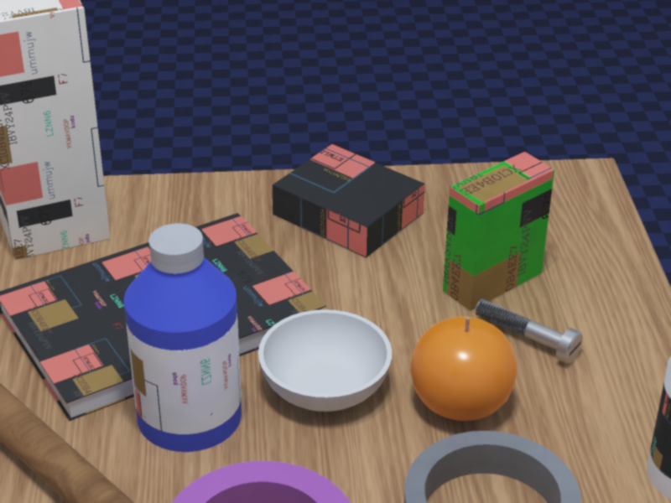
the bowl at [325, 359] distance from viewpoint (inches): 34.5
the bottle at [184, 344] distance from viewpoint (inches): 30.1
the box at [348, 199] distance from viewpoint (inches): 38.6
